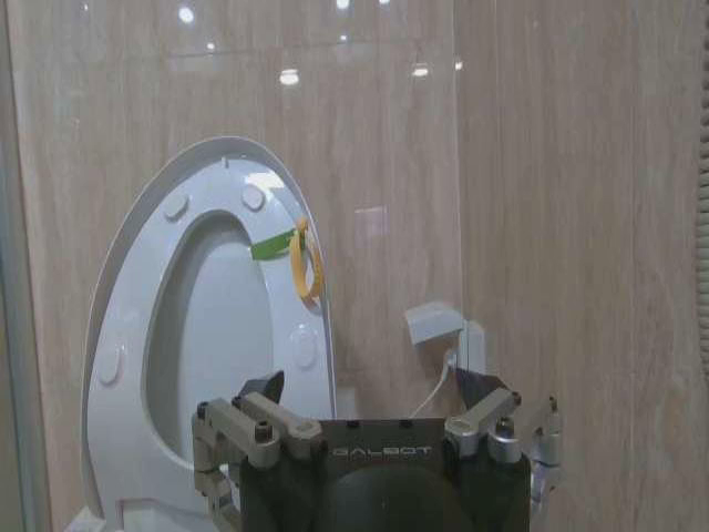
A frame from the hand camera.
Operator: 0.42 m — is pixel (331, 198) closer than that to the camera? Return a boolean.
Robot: False
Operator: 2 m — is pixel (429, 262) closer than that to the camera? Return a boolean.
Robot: True
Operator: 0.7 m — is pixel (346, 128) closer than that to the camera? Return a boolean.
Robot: False
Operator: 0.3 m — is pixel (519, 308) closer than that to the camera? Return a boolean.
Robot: False
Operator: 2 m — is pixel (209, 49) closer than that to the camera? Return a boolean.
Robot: True
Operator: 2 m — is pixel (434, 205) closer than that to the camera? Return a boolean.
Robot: True
